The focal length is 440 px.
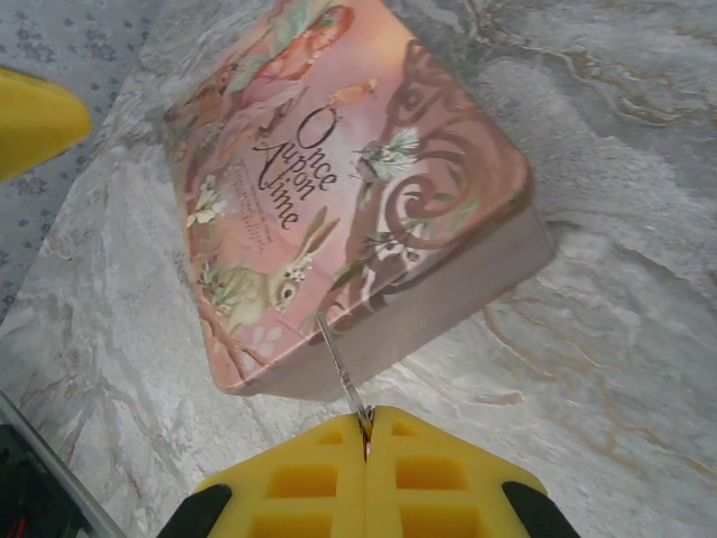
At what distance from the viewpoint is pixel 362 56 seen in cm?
24.1

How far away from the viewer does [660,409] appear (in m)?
0.190

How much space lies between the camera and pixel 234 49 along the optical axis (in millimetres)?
320

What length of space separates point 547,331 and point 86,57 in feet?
2.477

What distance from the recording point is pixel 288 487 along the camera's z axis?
0.073 metres

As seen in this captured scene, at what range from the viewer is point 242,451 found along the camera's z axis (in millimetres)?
301

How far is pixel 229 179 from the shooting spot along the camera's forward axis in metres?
0.269

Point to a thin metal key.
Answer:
(340,368)

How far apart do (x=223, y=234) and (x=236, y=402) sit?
13.5 cm

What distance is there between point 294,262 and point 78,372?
35.7 centimetres

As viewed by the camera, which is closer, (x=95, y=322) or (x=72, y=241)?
(x=95, y=322)

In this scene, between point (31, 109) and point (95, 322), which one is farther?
point (95, 322)

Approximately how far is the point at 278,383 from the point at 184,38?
55.1cm

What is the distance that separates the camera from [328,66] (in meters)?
0.254

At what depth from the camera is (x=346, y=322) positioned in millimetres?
195

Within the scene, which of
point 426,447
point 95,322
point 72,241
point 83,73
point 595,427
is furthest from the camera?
point 83,73

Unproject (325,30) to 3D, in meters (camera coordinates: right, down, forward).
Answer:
(-0.021, -0.147, 0.267)

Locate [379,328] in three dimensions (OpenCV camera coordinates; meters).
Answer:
(0.009, 0.029, 0.212)
